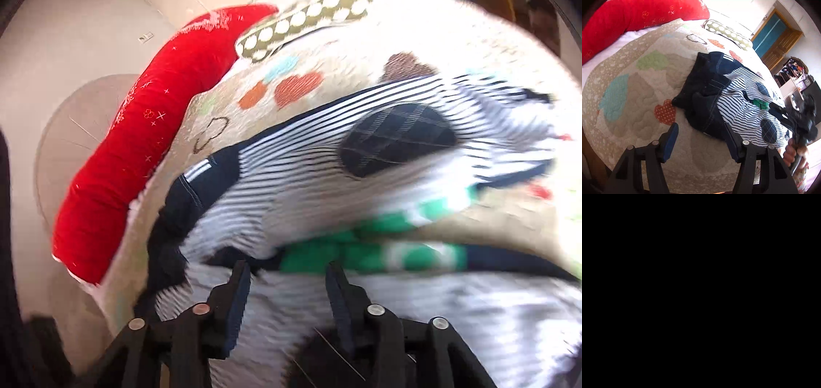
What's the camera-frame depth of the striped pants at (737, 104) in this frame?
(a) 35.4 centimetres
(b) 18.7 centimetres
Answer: b
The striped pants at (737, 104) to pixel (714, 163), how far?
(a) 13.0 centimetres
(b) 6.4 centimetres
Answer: a
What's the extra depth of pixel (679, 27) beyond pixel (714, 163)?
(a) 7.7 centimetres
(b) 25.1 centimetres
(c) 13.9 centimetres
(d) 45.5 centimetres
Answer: b
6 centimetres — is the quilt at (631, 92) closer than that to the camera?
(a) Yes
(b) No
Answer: b
